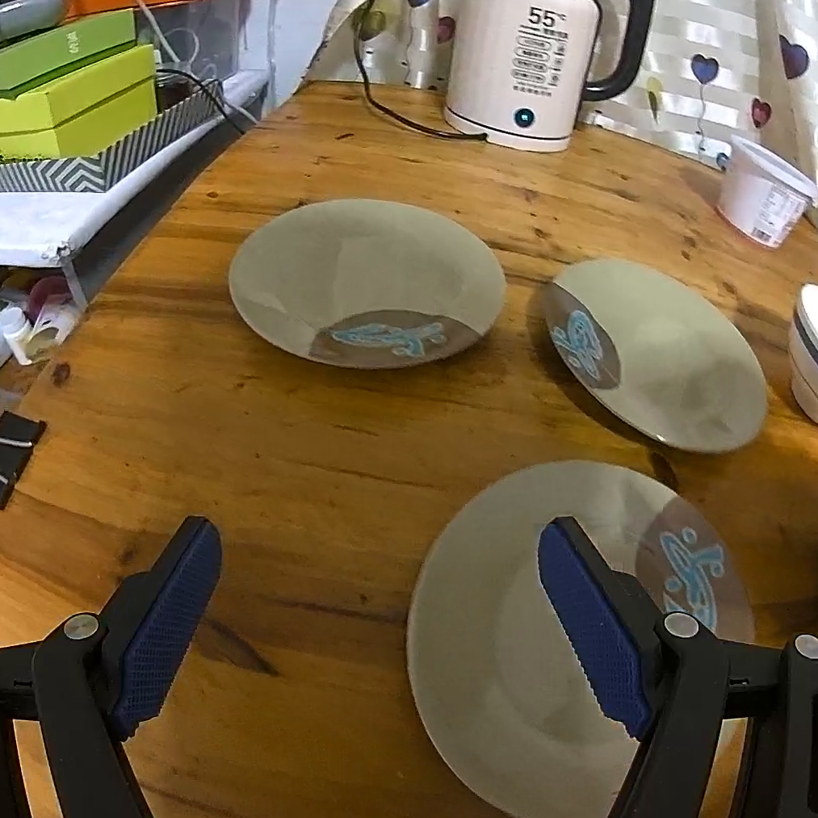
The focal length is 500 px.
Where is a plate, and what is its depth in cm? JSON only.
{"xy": [354, 283], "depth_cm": 27.0}
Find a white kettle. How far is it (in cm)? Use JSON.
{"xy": [529, 17], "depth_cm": 34.2}
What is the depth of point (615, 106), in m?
0.53
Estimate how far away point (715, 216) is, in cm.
42.0
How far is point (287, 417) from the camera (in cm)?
22.2
